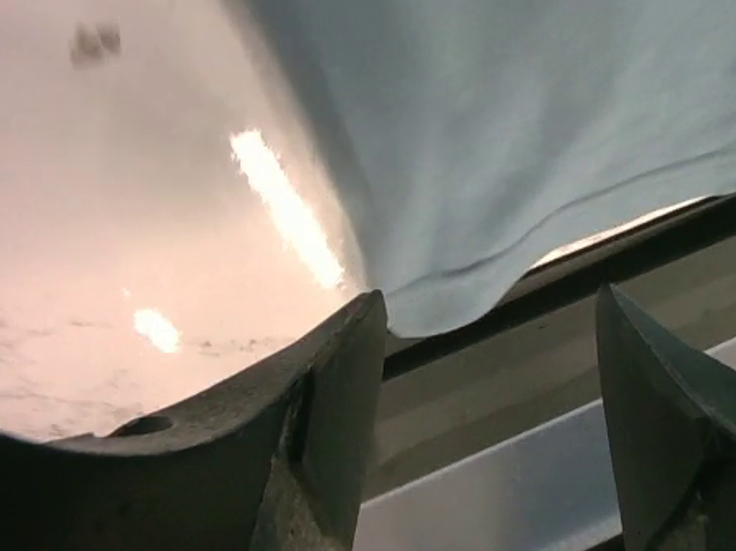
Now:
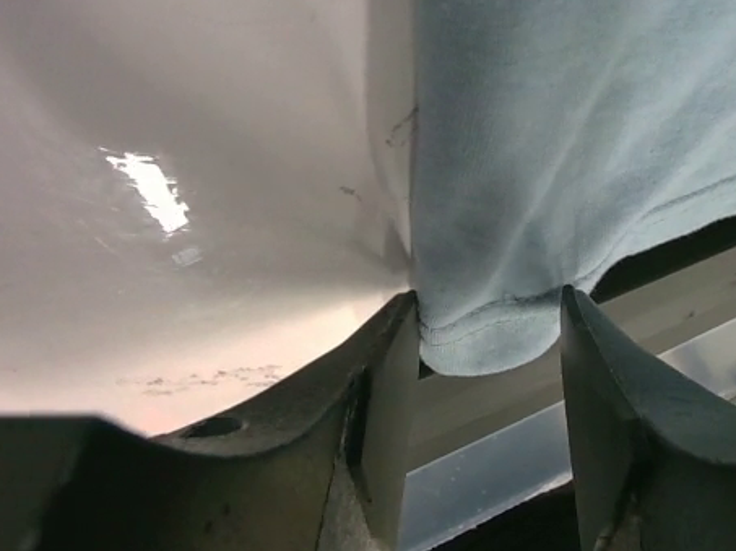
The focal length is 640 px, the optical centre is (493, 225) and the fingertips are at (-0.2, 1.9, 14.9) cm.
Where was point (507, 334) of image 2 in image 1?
[444, 301]
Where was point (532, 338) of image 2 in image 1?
[464, 306]
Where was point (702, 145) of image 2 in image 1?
[582, 149]
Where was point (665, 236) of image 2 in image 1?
[601, 227]
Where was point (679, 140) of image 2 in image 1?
[549, 147]
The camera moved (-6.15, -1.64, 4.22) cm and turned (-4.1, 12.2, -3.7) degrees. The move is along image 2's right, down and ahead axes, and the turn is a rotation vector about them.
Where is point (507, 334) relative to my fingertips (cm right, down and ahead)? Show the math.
Match in image 1: (444, 301)
Lens distortion: small
With the camera's turn undone = (444, 301) rotated by (4.1, -12.2, 3.7) degrees = (300, 249)
Shift in x = 300 − 507 = -207 px
Pixels from centre = 300 − 493 = -193 px
Depth = (focal length × move right − pixels from centre × move ahead) ÷ shift = (640 × (-6.15) − (-193) × 4.22) ÷ (-207) = (-3936 − (-814.46)) ÷ (-207) = -3121.54 ÷ (-207) = 15.1 cm
Right of the camera = (x − centre x) × depth ÷ focal length = (507 − 493) × 15.1 ÷ 640 = 0.3 cm
Down from the camera = (y − centre y) × depth ÷ focal length = (334 − 225) × 15.1 ÷ 640 = 2.6 cm
Offset = (right, down, depth) − fingertips = (0.3, 2.6, 15.1) − (-0.2, 1.9, 14.9) = (0.5, 0.7, 0.2) cm
Between the fingers? yes
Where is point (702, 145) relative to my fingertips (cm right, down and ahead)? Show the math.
Match in image 1: (582, 149)
Lens distortion: small
With the camera's turn undone = (582, 149) rotated by (4.1, -12.2, 3.7) degrees = (452, 104)
Shift in x = 452 − 702 = -250 px
Pixels from centre = 452 − 493 = -41 px
Depth = (focal length × move right − pixels from centre × move ahead) ÷ shift = (640 × (-6.15) − (-41) × 4.22) ÷ (-250) = (-3936 − (-173.02)) ÷ (-250) = -3762.98 ÷ (-250) = 15.1 cm
Right of the camera = (x − centre x) × depth ÷ focal length = (702 − 493) × 15.1 ÷ 640 = 4.9 cm
Down from the camera = (y − centre y) × depth ÷ focal length = (145 − 225) × 15.1 ÷ 640 = -1.9 cm
Offset = (right, down, depth) − fingertips = (4.9, -1.9, 15.1) − (-0.2, 1.9, 14.9) = (5.1, -3.8, 0.2) cm
Between the fingers? no
